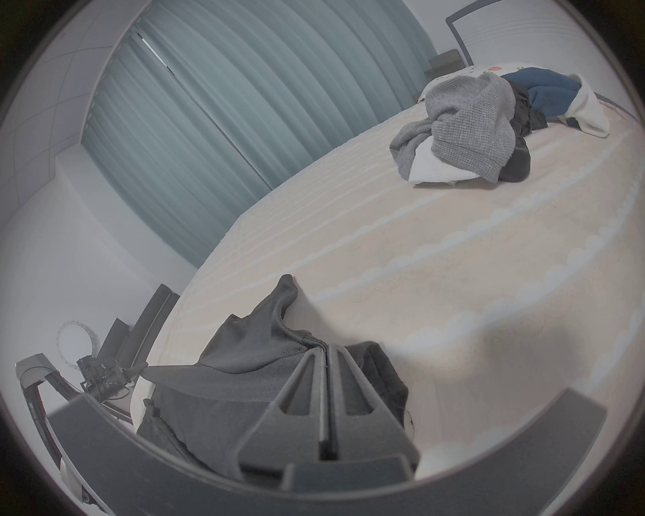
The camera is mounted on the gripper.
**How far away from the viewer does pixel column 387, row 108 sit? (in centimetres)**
95.5 centimetres

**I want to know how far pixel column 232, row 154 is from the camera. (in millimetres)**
1199 millimetres

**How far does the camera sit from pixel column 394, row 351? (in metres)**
0.113 metres

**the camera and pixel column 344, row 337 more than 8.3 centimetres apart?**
yep

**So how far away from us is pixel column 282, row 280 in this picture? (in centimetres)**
23.8 centimetres

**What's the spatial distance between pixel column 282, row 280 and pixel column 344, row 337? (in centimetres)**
12.5 centimetres

